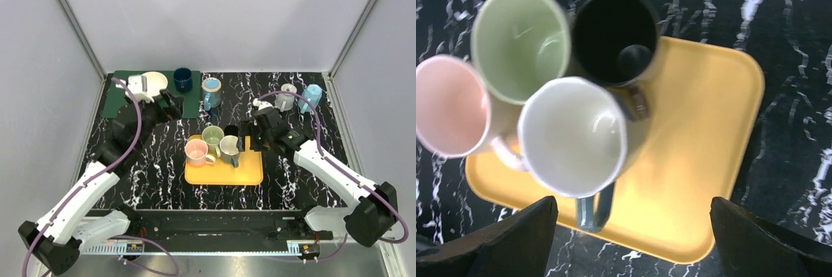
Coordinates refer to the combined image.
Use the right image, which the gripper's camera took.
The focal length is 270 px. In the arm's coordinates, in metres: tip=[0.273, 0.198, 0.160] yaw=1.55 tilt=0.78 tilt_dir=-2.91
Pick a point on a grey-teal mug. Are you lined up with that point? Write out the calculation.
Grey-teal mug: at (574, 137)
Where the gripper would land, going straight down: (668, 169)
Error right in the image ≈ -0.064 m
Error up in the image ≈ 0.036 m
Image right, in the arm's axes = (cos(yaw), sin(yaw)) = (cos(1.55), sin(1.55)) = (0.021, 1.000)
Image up, in the arm's axes = (-sin(yaw), cos(yaw)) = (-1.000, 0.021)
Move = error right × image right + error up × image up = -0.064 × (0.021, 1.000) + 0.036 × (-1.000, 0.021) = (-0.037, -0.063) m
New position = tip + move = (0.273, 0.198) + (-0.037, -0.063) = (0.236, 0.135) m
Distance to move = √((-0.037)² + (-0.063)²) = 0.073 m
Lined up (within 0.02 m)? 0.073 ≥ 0.02, so no
